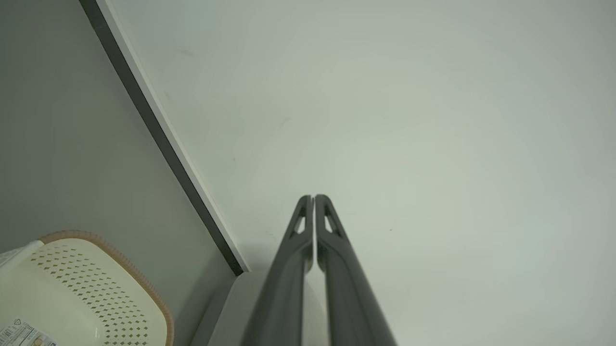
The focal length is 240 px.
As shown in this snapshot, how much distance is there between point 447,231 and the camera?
0.719 meters

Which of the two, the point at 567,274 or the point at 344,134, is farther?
the point at 567,274

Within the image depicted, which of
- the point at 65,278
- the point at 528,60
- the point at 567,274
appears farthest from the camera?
the point at 567,274

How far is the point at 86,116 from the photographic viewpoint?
47.6cm

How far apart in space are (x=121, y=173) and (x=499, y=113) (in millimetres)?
897

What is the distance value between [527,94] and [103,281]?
0.932 meters

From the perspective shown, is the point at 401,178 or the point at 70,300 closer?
the point at 70,300

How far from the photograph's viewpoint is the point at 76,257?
345 mm

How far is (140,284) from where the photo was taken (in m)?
0.393

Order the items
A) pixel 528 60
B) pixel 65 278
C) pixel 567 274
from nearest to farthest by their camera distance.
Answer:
pixel 65 278
pixel 528 60
pixel 567 274

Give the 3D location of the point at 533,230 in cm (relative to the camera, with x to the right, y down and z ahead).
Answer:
(68.7, 14.4, 68.1)

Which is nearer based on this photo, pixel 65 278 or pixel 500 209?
pixel 65 278

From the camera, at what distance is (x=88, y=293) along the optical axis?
38.5 cm

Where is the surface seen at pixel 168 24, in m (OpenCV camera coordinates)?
(-0.307, -0.351, 0.499)

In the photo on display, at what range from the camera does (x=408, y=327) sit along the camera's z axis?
39.03 inches

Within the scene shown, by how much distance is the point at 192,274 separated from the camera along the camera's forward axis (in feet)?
2.288

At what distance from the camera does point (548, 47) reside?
1.502 ft

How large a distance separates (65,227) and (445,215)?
899 millimetres

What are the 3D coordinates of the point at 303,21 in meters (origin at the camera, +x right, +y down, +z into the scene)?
(-0.008, -0.336, 0.480)

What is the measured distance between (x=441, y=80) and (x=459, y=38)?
8.5cm

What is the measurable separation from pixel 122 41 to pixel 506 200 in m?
1.063

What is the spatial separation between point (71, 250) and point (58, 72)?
360 mm

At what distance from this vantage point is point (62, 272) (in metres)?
0.353
